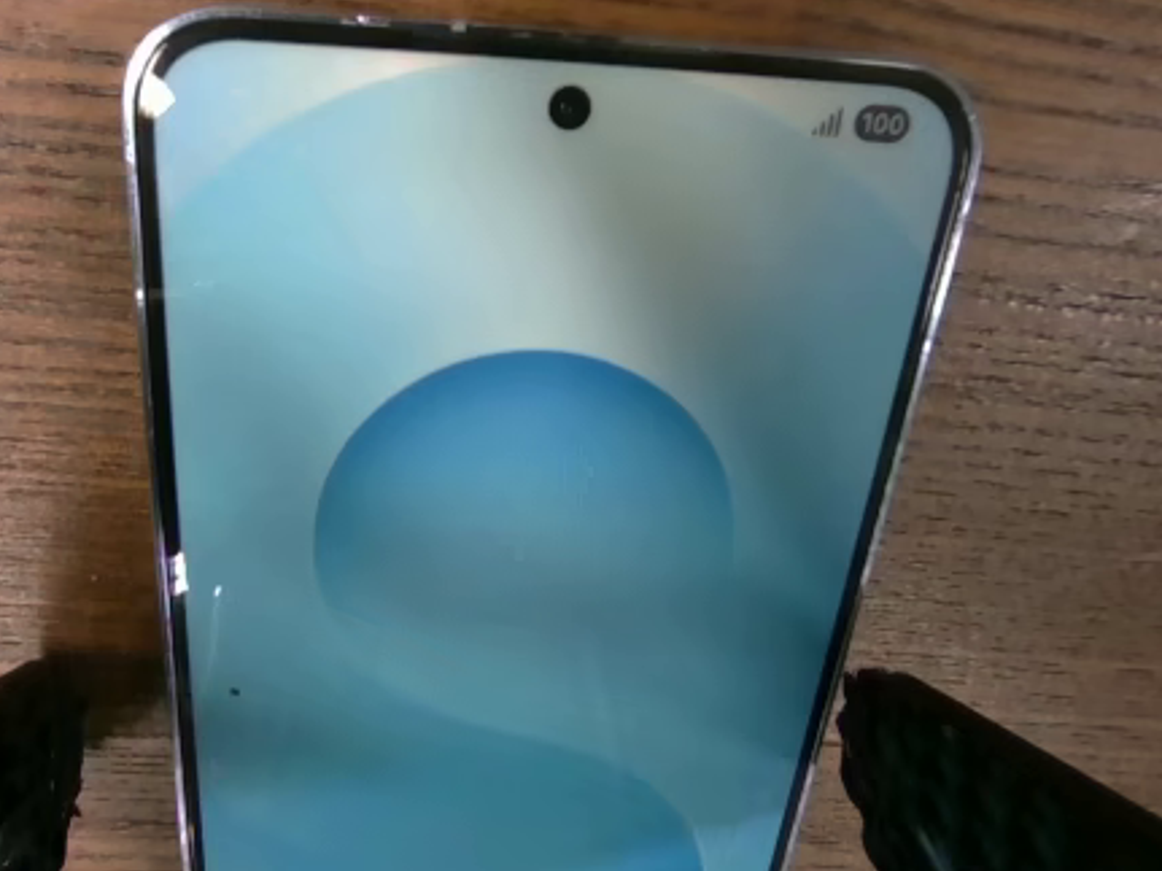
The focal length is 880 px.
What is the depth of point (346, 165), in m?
0.076
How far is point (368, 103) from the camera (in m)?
0.074
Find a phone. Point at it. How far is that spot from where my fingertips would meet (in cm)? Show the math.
Where the fingertips would meet: at (470, 714), depth ~ 9.5 cm
Phone: at (545, 262), depth ~ 8.0 cm
Forward = object depth - fingertip depth = 8.0 - 9.5 = -1.5 cm
Right of the fingertips ~ 0.7 cm
Down from the fingertips ~ -4.7 cm
Total distance = sqrt(forward**2 + right**2 + down**2) = sqrt((-1.5)**2 + 0.7**2 + (-4.7)**2) = 5.0 cm
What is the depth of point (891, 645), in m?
0.104
